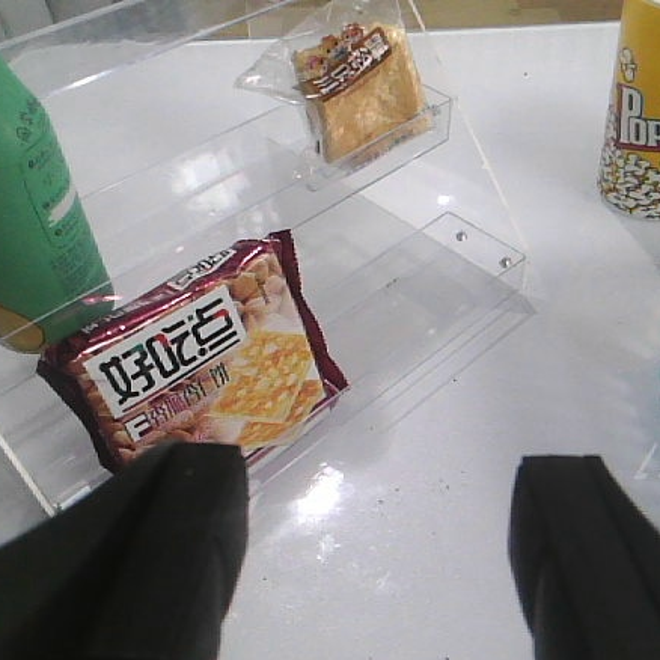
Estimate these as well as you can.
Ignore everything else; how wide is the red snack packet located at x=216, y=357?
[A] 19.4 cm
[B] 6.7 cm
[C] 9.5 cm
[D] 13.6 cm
D
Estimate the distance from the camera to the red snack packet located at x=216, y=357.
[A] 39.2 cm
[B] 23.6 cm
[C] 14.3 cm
A
